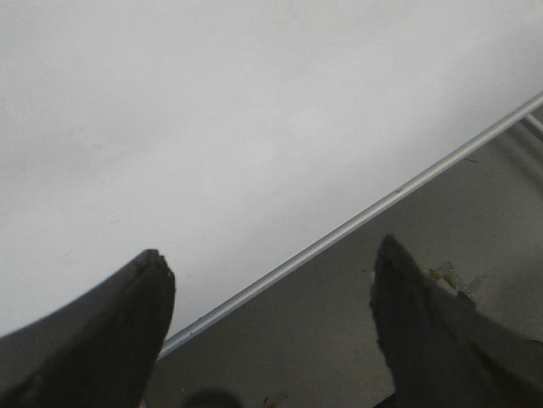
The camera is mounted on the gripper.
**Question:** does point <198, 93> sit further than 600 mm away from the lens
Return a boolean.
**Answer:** false

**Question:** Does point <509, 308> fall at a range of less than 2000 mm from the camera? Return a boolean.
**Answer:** true

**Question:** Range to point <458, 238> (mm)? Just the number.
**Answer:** 1160

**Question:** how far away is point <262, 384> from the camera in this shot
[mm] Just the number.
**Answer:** 1083

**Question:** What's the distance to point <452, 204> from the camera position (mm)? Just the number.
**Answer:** 1200

